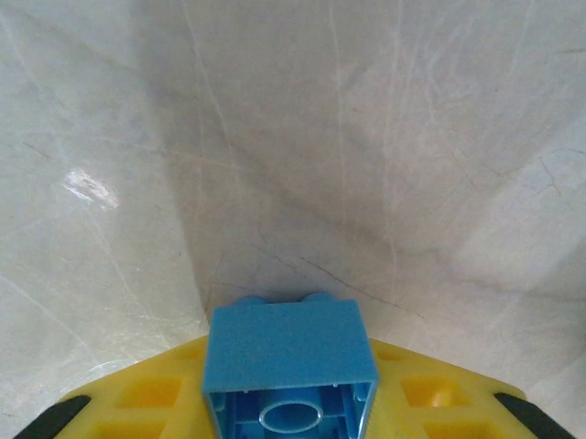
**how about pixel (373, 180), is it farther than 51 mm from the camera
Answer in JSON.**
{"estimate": true}

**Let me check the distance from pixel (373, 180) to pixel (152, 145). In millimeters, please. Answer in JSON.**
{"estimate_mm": 41}

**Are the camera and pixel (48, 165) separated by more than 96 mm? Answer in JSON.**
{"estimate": false}

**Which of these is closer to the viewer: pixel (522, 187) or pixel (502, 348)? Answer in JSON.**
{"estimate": "pixel (522, 187)"}

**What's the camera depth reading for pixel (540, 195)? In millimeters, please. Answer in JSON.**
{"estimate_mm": 77}

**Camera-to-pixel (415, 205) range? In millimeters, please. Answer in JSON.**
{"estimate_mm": 74}

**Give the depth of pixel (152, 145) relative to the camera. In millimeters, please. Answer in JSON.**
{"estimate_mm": 60}

